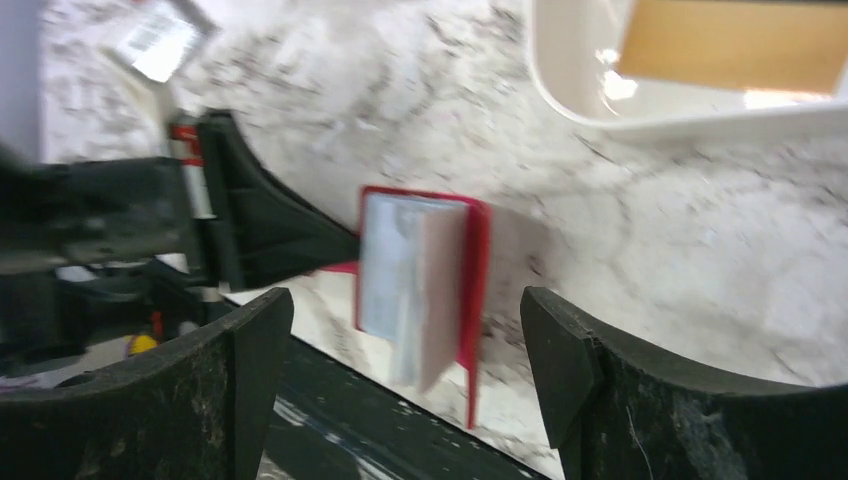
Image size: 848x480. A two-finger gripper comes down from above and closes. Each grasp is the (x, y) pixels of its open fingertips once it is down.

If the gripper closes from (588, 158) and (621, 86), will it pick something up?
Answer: Yes

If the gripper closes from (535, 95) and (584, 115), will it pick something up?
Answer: No

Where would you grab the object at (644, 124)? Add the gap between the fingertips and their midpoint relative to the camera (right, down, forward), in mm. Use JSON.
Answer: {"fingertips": [[566, 140], [591, 92]], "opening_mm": 26, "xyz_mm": [78, -65, 222]}

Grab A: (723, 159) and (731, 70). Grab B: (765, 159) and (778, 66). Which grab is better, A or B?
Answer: B

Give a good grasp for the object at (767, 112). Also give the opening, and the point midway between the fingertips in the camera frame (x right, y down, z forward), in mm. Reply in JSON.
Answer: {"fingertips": [[759, 154], [773, 71]], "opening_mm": 35, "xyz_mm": [146, -56, 185]}

